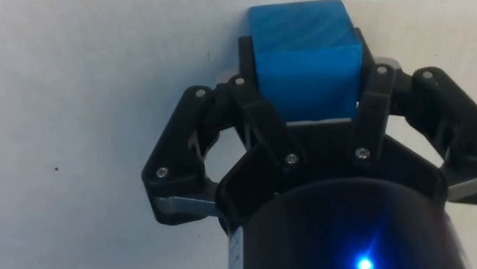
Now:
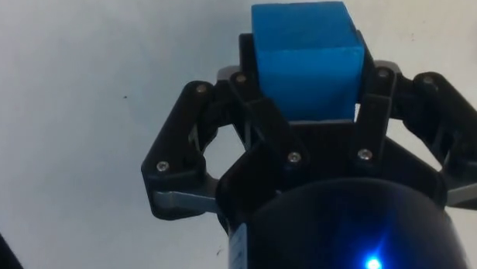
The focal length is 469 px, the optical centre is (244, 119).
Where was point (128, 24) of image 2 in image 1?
[44, 83]
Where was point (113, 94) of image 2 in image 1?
[39, 166]
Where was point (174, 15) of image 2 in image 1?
[105, 68]
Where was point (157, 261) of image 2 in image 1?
out of view
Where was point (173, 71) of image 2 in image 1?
[113, 135]
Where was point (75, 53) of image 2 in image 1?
out of view
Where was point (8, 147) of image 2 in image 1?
out of view
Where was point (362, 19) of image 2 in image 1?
hidden
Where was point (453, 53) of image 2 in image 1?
[473, 90]
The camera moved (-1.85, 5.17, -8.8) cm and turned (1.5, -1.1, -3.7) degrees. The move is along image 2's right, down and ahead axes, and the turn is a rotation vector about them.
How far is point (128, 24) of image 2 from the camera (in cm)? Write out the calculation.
Match in image 1: (44, 83)
Lens distortion: small
With the camera's turn undone = (44, 83) rotated by (-1.5, 1.1, 3.7) degrees = (57, 83)
Disparity in x = 57 - 128 = -71 px
Pixels from centre = 57 - 244 = -187 px
Depth = (focal length × move right - pixels from centre × move ahead) / disparity = (469 × (-1.85) - (-187) × (-8.8)) / (-71) = (-867.65 - 1645.6) / (-71) = -2513.25 / (-71) = 35.4 cm
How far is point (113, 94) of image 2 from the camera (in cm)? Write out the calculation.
Match in image 1: (39, 166)
Lens distortion: small
With the camera's turn undone = (39, 166) rotated by (-1.5, 1.1, 3.7) degrees = (46, 165)
Disparity in y = 165 - 94 = 71 px
Pixels from centre = 165 - 119 = 46 px
Depth = (focal length × move down - pixels from centre × move ahead) / disparity = (469 × 5.17 - 46 × (-8.8)) / 71 = (2424.73 - (-404.8)) / 71 = 2829.53 / 71 = 39.9 cm
